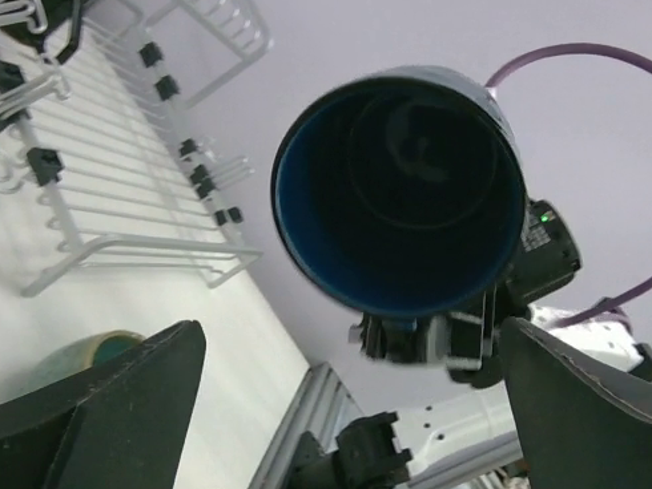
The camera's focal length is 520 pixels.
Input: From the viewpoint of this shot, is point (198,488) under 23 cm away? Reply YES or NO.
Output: NO
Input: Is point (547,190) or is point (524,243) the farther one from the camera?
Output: Point (547,190)
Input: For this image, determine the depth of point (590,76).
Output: 72.4 cm
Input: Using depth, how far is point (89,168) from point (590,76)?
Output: 67.4 cm
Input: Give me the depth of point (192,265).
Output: 71.1 cm
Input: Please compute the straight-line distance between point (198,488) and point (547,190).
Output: 61.2 cm
